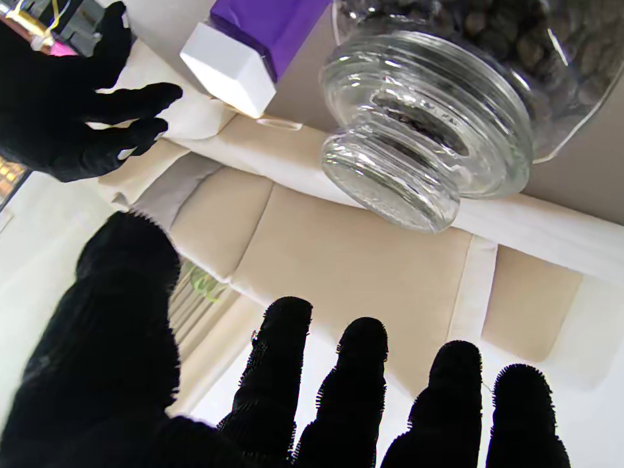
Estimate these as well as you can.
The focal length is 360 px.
Depth to the spot at pixel <537, 261>, please. Report lengths in millimetres. 380 mm
Which is nearest the camera out of the spot at pixel <473, 325> and the spot at pixel <26, 328>? the spot at pixel <473, 325>
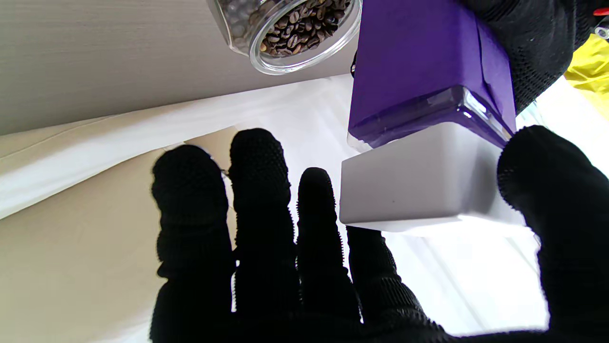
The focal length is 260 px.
Depth to the spot at pixel <25, 118>, please. Report lengths in millimetres. 298 mm
Which is nearest the camera out of the spot at pixel <181, 164> and the spot at pixel <241, 37>? the spot at pixel <181, 164>
